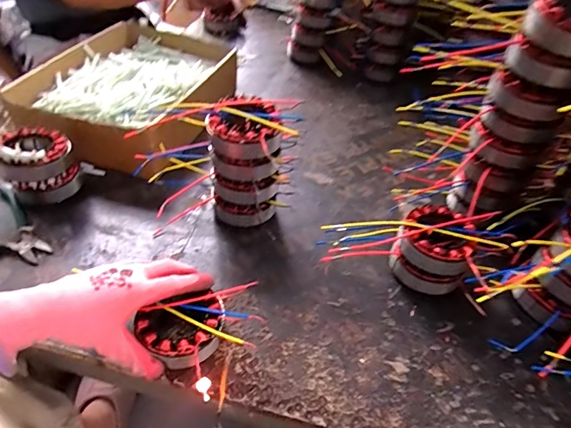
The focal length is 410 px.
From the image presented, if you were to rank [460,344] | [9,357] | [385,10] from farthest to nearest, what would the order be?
[385,10] > [460,344] > [9,357]

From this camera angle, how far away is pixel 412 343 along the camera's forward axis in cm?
43.8

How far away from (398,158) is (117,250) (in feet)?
1.49

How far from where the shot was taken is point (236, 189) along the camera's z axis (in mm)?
497

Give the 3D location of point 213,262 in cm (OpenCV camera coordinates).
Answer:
(-8.9, 6.1, 50.6)

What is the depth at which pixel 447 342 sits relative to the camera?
1.451 ft

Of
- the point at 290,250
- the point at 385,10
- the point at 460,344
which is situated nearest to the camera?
the point at 460,344

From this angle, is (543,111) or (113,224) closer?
(543,111)

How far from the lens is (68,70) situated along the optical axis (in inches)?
26.12

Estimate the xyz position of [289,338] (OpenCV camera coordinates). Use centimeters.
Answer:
(0.4, 13.3, 43.5)

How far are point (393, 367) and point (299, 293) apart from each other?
12.9 cm

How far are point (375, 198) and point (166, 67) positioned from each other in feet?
1.36

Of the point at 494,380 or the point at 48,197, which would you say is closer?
the point at 494,380

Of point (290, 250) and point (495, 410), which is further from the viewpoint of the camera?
point (290, 250)

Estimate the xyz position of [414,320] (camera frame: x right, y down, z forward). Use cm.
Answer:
(14.6, 12.1, 46.0)

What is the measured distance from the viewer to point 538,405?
15.66 inches

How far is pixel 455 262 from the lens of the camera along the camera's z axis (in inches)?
17.24

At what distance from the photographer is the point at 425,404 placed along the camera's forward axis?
39.3 cm

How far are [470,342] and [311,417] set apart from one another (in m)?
0.20

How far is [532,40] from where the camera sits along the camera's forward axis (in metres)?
0.39

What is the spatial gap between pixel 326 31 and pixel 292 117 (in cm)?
49.9

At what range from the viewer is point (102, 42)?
0.73 meters

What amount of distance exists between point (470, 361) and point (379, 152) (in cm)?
38.2
